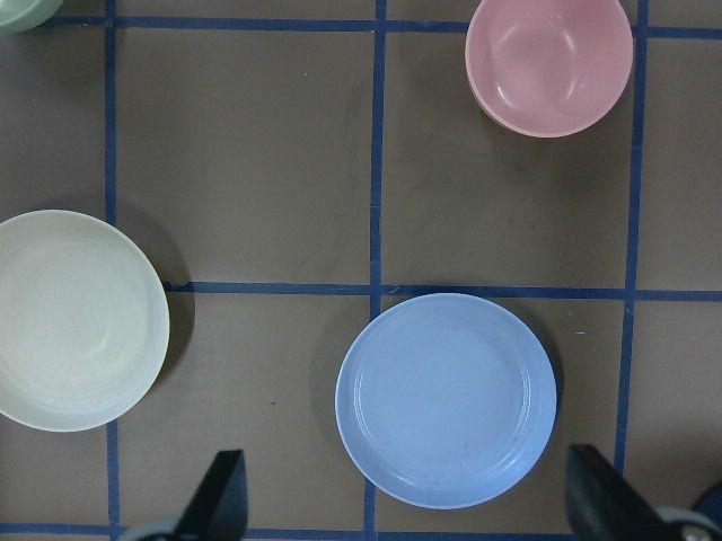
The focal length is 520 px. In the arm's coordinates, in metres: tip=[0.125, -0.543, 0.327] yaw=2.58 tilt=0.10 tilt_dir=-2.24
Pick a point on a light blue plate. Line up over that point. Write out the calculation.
Light blue plate: at (445, 401)
Spot straight below the gripper: (376, 332)
Error right in the picture ~ 0.065 m
Error up in the picture ~ -0.069 m
Picture right, in the arm's axes = (cos(yaw), sin(yaw)) = (cos(2.58), sin(2.58)) = (-0.846, 0.533)
Picture up, in the arm's axes = (-sin(yaw), cos(yaw)) = (-0.533, -0.846)
Move = error right * picture right + error up * picture up = 0.065 * (-0.846, 0.533) + (-0.069) * (-0.533, -0.846) = (-0.018, 0.093) m
Goal = tip + move = (0.125, -0.543) + (-0.018, 0.093) = (0.107, -0.450) m
Distance to move = sqrt((-0.018)**2 + 0.093**2) = 0.095 m
Lined up to begin with (within 0.02 m)? 0.095 >= 0.02, so no
